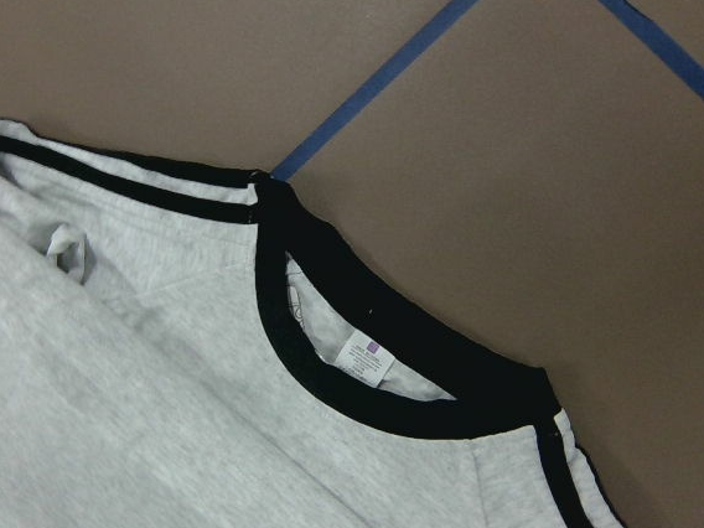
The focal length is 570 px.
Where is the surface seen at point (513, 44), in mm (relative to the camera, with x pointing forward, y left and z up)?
(290, -81, 111)

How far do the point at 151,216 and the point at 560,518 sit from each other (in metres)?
0.269

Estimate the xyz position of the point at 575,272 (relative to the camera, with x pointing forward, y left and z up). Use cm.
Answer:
(28.0, -10.8, -0.4)

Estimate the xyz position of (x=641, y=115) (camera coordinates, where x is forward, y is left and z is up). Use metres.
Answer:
(0.274, -0.137, 0.070)

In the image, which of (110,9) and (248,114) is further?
(110,9)

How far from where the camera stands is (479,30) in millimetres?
295

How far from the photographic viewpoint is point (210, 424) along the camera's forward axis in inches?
12.32

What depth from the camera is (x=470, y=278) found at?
29.3cm

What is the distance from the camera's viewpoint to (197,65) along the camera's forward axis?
334mm

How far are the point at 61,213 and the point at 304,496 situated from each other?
0.220 meters

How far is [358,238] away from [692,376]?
17.0 centimetres

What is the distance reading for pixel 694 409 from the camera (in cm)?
26.5

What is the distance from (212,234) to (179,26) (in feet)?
0.420

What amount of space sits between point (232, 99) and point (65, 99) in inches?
4.69

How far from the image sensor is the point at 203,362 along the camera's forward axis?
320mm

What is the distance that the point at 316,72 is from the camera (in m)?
0.317

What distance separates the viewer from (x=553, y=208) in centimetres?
28.4

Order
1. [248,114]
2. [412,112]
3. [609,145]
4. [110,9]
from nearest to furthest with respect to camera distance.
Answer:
1. [609,145]
2. [412,112]
3. [248,114]
4. [110,9]

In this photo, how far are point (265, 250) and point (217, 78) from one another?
10.6 centimetres

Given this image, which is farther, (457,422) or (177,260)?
(177,260)

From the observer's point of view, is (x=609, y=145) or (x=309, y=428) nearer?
(x=609, y=145)

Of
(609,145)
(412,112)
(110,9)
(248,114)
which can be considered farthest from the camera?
(110,9)

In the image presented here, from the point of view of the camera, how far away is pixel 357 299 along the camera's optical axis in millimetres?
305
